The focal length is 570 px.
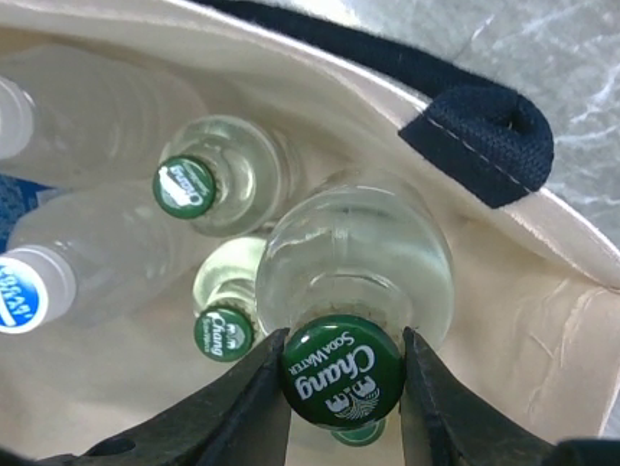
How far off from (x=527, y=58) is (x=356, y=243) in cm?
28.2

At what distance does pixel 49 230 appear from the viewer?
256mm

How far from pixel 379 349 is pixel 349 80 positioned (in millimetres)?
77

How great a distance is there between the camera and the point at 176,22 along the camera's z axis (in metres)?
0.167

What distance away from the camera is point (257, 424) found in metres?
0.084

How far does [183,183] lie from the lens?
0.806 feet

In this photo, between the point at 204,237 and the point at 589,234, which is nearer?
the point at 589,234

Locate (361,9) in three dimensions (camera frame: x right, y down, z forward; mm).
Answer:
(35, -149, 387)

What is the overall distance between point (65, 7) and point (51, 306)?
109 millimetres

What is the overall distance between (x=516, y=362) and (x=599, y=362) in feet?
0.148

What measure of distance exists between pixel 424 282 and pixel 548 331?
0.058 m

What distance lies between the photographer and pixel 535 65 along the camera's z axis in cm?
38.0

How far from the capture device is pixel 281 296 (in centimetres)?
16.8

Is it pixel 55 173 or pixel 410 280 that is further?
pixel 55 173

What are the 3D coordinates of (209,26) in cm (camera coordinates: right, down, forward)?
(-2.7, -5.7, 16.4)

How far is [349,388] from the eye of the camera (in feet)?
0.322

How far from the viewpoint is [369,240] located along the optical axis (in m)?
0.164

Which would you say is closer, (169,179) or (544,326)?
(544,326)

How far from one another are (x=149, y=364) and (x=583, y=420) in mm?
242

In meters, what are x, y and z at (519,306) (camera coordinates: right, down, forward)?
(0.083, 0.029, 0.216)

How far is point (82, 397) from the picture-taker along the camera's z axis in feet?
0.950

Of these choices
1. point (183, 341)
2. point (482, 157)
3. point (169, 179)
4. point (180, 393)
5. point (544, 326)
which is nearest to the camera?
point (482, 157)

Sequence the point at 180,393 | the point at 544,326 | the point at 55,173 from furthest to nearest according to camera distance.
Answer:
the point at 180,393 > the point at 55,173 > the point at 544,326
